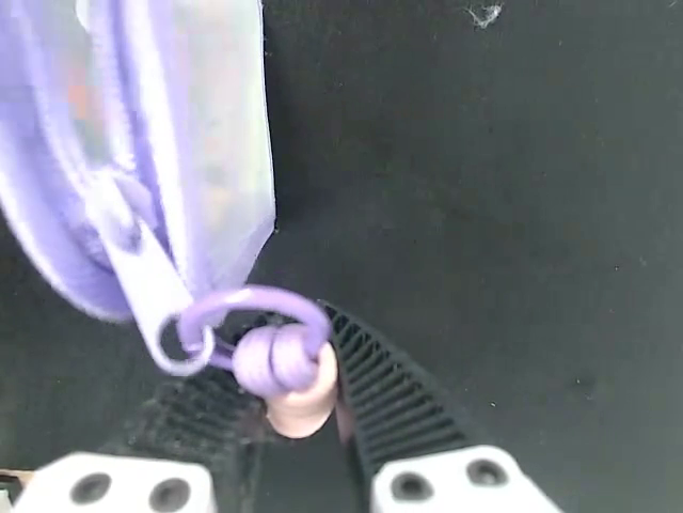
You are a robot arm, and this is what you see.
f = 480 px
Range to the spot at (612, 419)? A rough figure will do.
14 inches
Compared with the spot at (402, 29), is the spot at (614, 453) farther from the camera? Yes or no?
Yes
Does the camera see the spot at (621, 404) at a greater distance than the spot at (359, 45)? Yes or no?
Yes
